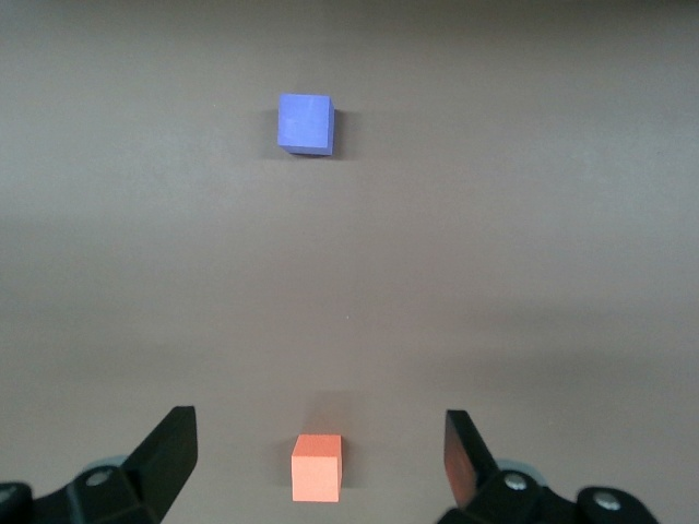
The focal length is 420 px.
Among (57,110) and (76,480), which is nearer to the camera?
(76,480)

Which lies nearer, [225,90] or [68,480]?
[225,90]

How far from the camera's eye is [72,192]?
578mm

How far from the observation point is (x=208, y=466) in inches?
24.16

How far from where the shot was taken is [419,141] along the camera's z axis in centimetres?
54.7

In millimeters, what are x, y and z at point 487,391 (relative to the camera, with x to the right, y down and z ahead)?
(186, 176, 579)

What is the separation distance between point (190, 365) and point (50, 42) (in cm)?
47.2

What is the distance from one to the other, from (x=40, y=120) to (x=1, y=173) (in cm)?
9.3

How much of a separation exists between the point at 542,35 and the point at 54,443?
883 mm

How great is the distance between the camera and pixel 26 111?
0.568 m

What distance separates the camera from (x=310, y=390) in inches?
23.31

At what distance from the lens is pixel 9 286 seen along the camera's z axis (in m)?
0.597

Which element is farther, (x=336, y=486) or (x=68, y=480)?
(x=68, y=480)

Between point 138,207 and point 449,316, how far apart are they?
0.449 meters

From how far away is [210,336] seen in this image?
0.591 m

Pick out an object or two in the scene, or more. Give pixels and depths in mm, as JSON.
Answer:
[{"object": "purple block", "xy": [305, 122], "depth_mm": 493}, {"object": "orange block", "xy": [317, 467], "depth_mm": 547}]

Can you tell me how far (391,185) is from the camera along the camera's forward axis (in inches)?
21.85

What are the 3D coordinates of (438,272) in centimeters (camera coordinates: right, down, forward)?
(11.5, 1.2, 56.4)
